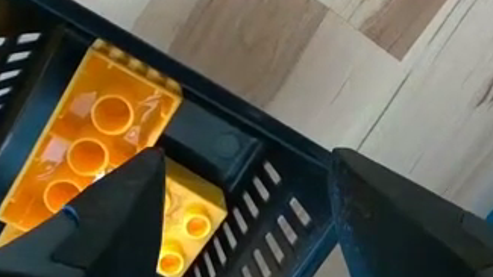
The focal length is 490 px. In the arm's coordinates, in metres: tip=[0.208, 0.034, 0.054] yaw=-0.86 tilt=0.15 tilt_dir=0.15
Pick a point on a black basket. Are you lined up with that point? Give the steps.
Black basket: pixel (23, 31)
Going straight down, the gripper lands at: (226, 102)
Error right in the picture ~ -0.062 m
Error up in the picture ~ 0.028 m
Picture right, in the arm's axes = (cos(yaw), sin(yaw)) = (cos(-0.86), sin(-0.86)) = (0.652, -0.758)
Picture up, in the arm's axes = (-sin(yaw), cos(yaw)) = (0.758, 0.652)
Move = error right * picture right + error up * picture up = -0.062 * (0.652, -0.758) + 0.028 * (0.758, 0.652) = (-0.019, 0.065) m
Goal = tip + move = (0.208, 0.034) + (-0.019, 0.065) = (0.189, 0.099) m
Length of the move = sqrt((-0.019)**2 + 0.065**2) = 0.068 m
Lined up (within 0.02 m)? 0.068 >= 0.02, so no
